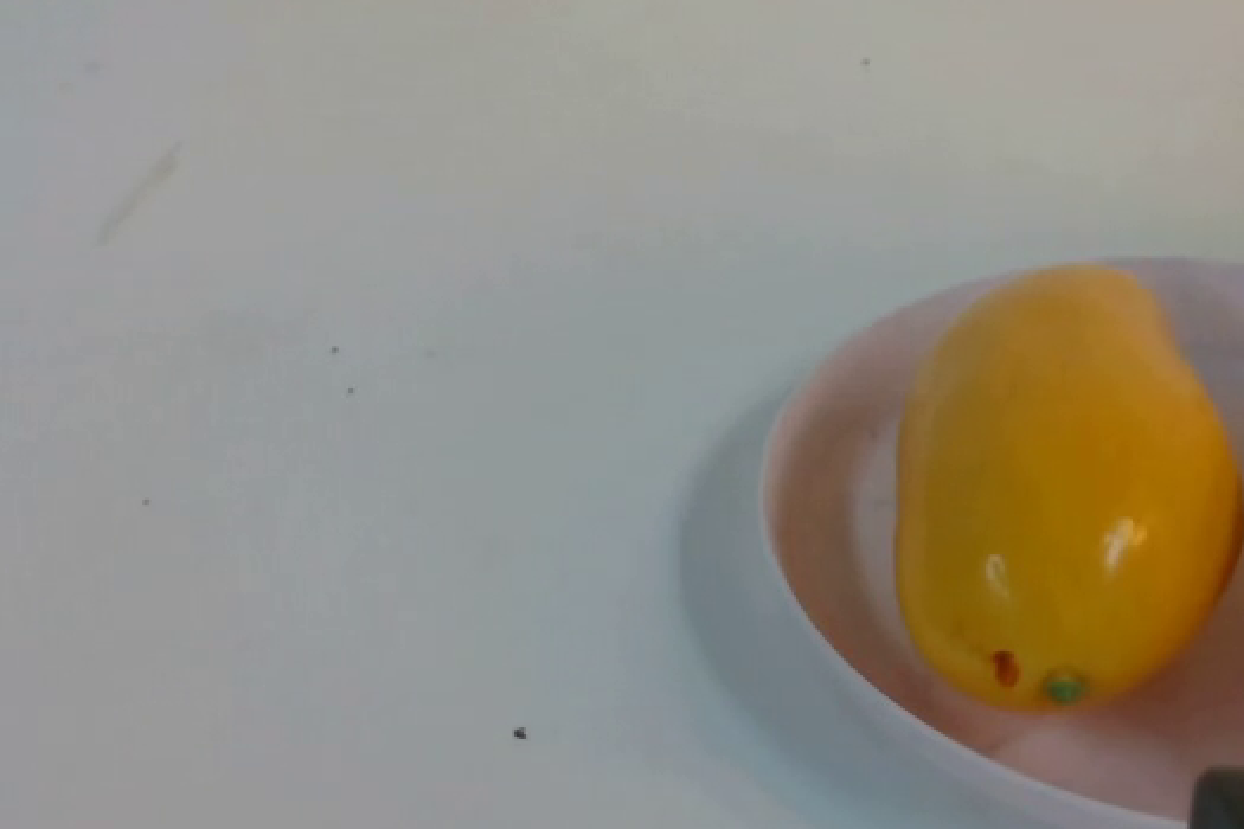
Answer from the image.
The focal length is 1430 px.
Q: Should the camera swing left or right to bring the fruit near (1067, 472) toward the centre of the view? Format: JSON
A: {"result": "right"}
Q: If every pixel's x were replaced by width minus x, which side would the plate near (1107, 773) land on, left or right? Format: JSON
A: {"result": "left"}
